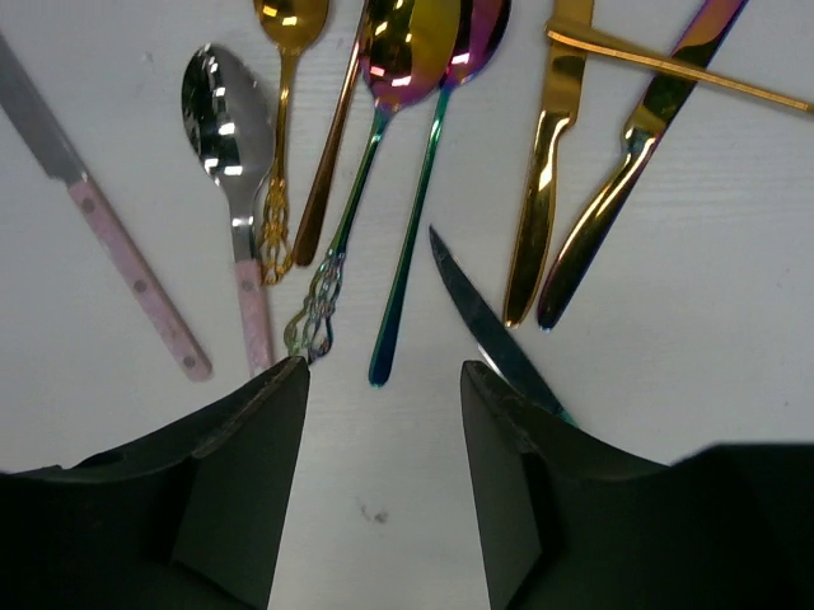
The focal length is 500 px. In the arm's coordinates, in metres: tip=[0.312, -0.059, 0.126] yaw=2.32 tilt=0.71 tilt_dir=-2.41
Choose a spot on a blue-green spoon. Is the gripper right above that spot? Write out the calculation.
Blue-green spoon: at (410, 242)
Spot straight below the gripper: (387, 308)
Offset right in the picture ~ 0.011 m
Offset up in the picture ~ 0.034 m
Picture right, in the arm's axes = (cos(yaw), sin(yaw)) = (cos(2.32), sin(2.32)) = (-0.681, 0.732)
Picture up, in the arm's axes = (-sin(yaw), cos(yaw)) = (-0.732, -0.681)
Move = offset right * picture right + offset up * picture up = 0.011 * (-0.681, 0.732) + 0.034 * (-0.732, -0.681) = (-0.032, -0.015) m
New position = tip + move = (0.312, -0.059) + (-0.032, -0.015) = (0.280, -0.074) m
Length of the move = sqrt((-0.032)**2 + (-0.015)**2) = 0.035 m
Lined up (within 0.02 m)? 0.035 >= 0.02, so no
